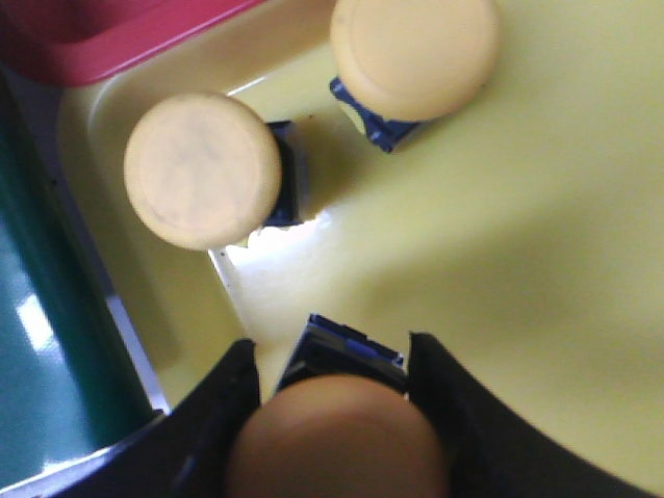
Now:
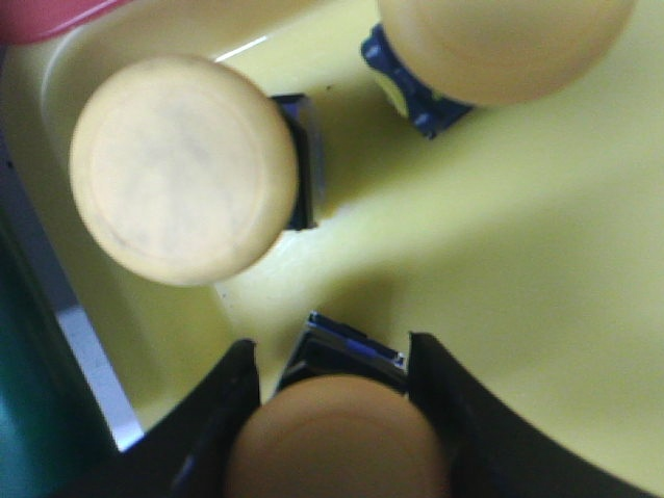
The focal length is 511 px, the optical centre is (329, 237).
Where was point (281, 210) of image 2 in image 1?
[270, 193]
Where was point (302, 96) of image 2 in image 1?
[289, 122]
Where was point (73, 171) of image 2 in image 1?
[126, 170]
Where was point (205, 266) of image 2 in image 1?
[218, 234]
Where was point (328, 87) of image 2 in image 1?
[310, 116]
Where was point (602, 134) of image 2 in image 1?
[526, 148]
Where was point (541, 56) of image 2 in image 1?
[437, 87]
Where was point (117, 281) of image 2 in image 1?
[145, 268]
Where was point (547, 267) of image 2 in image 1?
[489, 255]
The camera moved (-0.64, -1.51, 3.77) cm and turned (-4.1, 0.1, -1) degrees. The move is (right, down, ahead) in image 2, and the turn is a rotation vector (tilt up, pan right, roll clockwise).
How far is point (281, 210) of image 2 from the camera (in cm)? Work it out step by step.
In image 1: (270, 193)
Lens distortion: small
With the camera's turn undone = (270, 193) rotated by (4.1, -0.1, 1) degrees = (270, 155)
Disparity in y = 155 - 210 = -55 px
Pixels from centre = 155 - 237 = -82 px
Depth = (focal length * move down - pixels from centre * move ahead) / disparity = (511 * (-1.51) - (-82) * 3.77) / (-55) = (-771.61 - (-309.14)) / (-55) = -462.47 / (-55) = 8.4 cm
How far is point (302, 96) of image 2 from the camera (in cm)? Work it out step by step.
In image 1: (289, 122)
Lens distortion: small
With the camera's turn undone = (289, 122) rotated by (4.1, -0.1, 1) degrees = (290, 82)
Disparity in y = 82 - 96 = -14 px
Pixels from centre = 82 - 237 = -155 px
Depth = (focal length * move down - pixels from centre * move ahead) / disparity = (511 * (-1.51) - (-155) * 3.77) / (-14) = (-771.61 - (-584.35)) / (-14) = -187.26 / (-14) = 13.4 cm
